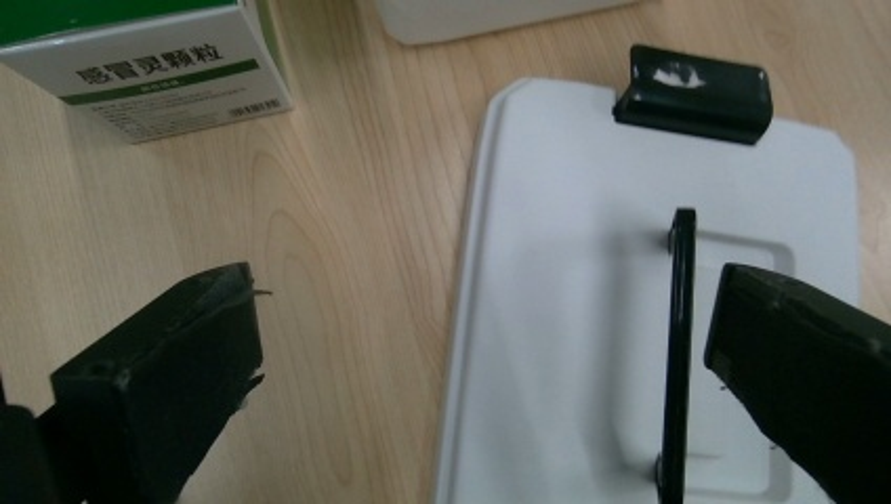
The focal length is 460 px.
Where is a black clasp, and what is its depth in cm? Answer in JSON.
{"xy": [696, 95], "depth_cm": 19.8}
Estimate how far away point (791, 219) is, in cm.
20.6
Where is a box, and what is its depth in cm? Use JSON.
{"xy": [148, 64], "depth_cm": 15.7}
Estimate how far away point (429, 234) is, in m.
0.217
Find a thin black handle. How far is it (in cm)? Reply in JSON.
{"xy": [679, 347], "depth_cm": 15.3}
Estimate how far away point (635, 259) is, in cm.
19.6
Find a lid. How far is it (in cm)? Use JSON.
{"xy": [568, 316], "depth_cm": 18.9}
